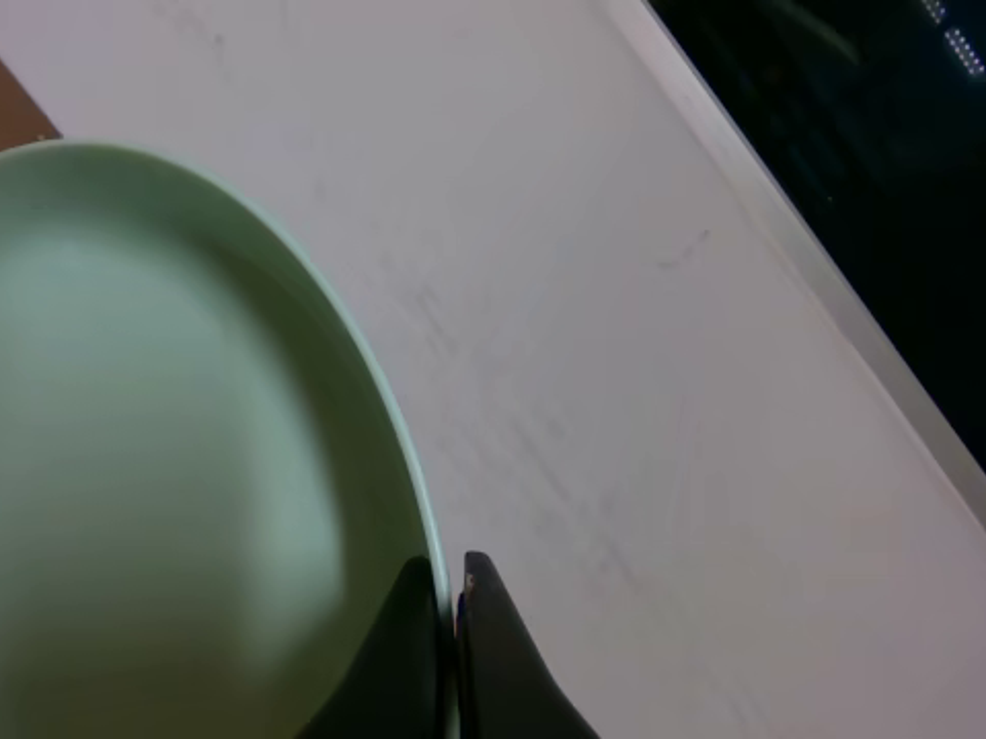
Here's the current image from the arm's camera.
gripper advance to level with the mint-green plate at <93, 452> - 4.7 cm.
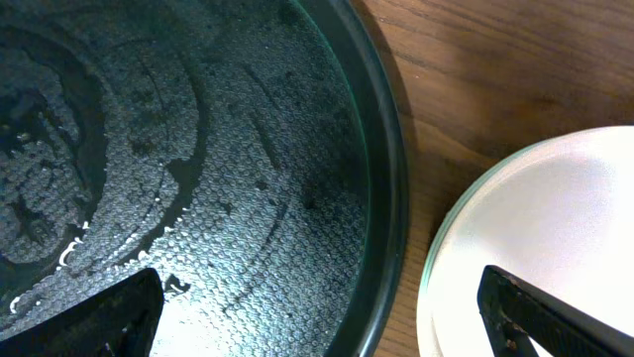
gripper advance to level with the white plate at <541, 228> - 7.8 cm.
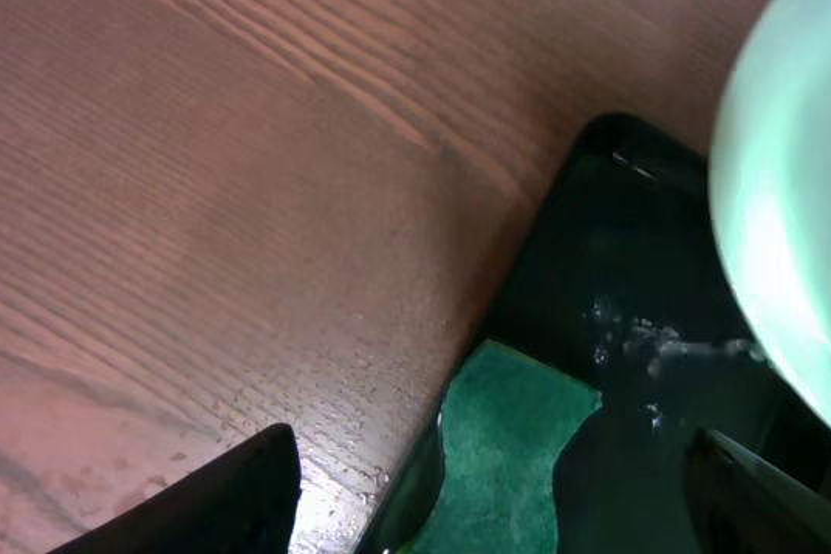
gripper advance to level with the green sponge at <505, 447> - 10.4 cm.
